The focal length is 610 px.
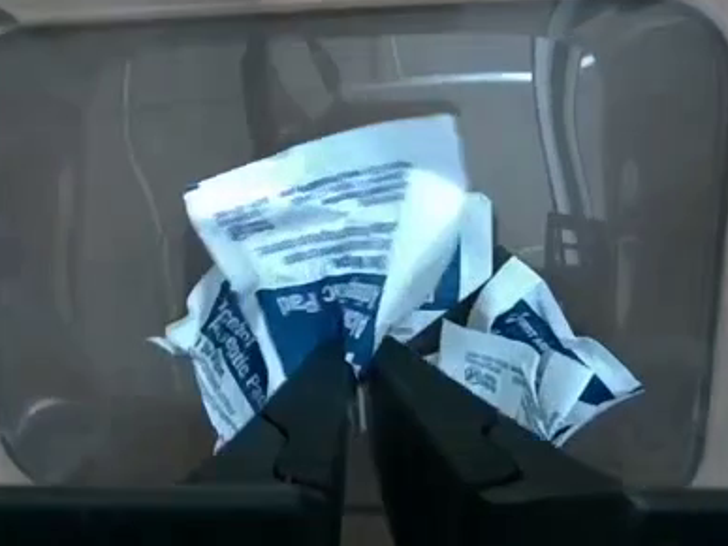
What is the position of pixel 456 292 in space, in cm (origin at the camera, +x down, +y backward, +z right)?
(0.4, -12.8, 1.8)

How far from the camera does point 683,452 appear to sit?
0.483 ft

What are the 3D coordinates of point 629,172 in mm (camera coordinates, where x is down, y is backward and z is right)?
(-22, -136, 56)

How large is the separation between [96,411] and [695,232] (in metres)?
0.145

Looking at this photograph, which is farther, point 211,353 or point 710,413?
point 710,413

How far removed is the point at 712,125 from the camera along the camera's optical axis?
13.4 cm

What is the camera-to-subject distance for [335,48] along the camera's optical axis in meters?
0.132

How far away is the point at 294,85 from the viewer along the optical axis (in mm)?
134

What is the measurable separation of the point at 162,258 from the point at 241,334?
0.035 metres

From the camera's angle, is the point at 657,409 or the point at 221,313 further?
the point at 657,409

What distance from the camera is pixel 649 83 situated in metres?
0.132

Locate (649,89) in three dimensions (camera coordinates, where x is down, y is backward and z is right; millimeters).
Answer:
(-38, -133, 59)

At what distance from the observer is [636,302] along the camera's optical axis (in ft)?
0.462

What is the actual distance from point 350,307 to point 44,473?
101 mm

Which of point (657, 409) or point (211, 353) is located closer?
point (211, 353)

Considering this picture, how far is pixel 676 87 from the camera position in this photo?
13.2 centimetres

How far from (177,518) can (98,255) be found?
12.2 centimetres

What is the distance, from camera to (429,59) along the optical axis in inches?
5.20

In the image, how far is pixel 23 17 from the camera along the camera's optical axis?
13.2 centimetres

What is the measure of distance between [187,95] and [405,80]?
49 millimetres

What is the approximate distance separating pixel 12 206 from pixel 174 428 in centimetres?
6.8
